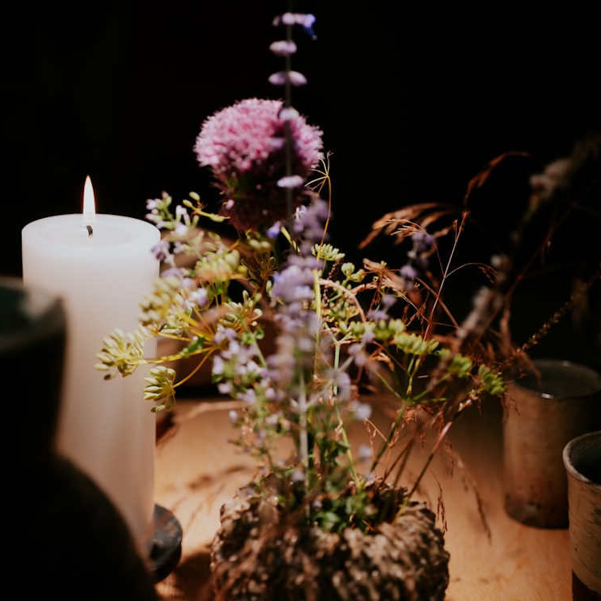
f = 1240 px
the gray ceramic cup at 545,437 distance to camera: 70.1 centimeters
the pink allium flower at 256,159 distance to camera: 55.3 centimeters
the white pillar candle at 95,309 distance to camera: 61.3 centimeters
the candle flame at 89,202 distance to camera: 63.6 centimeters
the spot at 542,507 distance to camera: 71.5 centimeters
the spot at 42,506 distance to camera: 48.9 centimeters
